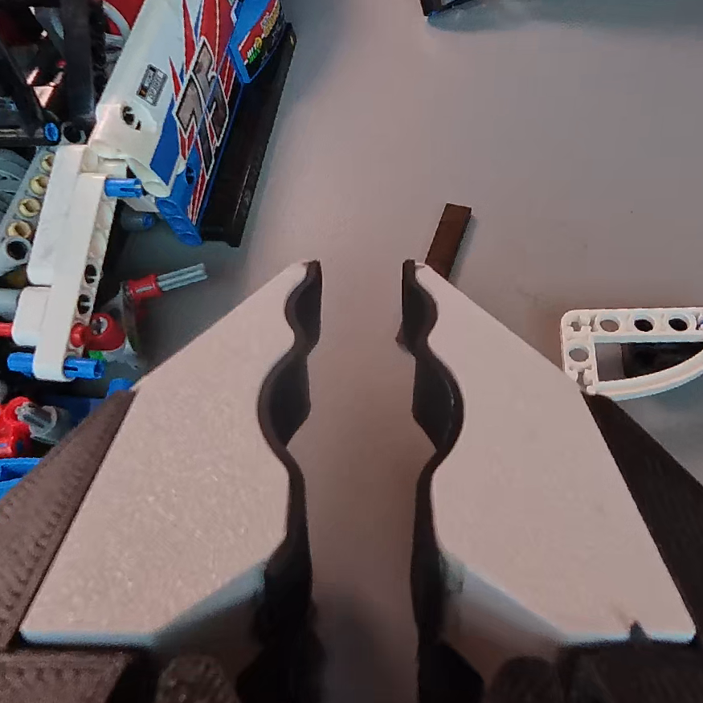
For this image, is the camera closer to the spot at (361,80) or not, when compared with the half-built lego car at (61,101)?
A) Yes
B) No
B)
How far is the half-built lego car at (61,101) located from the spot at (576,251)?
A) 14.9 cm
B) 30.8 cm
A)
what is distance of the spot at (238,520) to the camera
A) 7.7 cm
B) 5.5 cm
A)
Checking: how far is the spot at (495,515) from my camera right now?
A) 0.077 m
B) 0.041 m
A)
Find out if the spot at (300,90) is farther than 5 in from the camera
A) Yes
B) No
A)
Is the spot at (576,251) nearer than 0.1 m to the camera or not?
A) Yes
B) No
B)
